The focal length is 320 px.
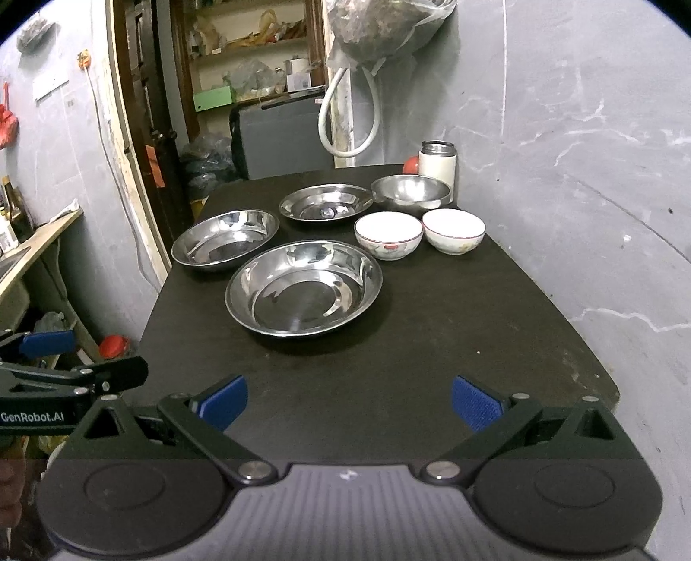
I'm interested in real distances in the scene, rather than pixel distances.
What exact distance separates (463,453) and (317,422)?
7.53 inches

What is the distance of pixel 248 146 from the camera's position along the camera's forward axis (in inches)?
46.55

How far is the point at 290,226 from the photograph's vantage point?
494 mm

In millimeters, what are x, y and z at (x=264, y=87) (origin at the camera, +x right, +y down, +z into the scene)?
(-571, -1393, 1737)

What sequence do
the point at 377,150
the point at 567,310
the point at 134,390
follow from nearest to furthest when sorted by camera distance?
the point at 134,390 → the point at 567,310 → the point at 377,150

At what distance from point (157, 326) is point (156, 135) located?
150.0cm

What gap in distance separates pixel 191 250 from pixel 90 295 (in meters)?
1.016

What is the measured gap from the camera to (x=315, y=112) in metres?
1.128

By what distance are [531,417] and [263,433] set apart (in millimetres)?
206

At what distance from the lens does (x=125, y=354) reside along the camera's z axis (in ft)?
3.464

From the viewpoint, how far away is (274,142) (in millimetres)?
1189

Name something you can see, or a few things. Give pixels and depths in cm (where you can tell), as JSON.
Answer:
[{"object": "smaller flat-rimmed steel plate", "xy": [326, 202], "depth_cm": 55.3}, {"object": "large shallow stainless-steel plate", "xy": [304, 288], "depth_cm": 35.9}, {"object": "grey marbled wall", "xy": [583, 151], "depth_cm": 23.1}, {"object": "round red fruit", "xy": [410, 164], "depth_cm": 57.2}, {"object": "deeper steel bowl", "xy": [410, 193]}]

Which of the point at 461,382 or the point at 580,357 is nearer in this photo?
the point at 461,382

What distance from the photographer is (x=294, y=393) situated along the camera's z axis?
257 millimetres

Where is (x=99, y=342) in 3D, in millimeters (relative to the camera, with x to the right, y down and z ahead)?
(-1187, 211, 1158)

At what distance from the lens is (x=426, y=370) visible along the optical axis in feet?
0.877

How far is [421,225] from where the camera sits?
1.305 feet

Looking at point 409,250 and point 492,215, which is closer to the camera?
point 409,250
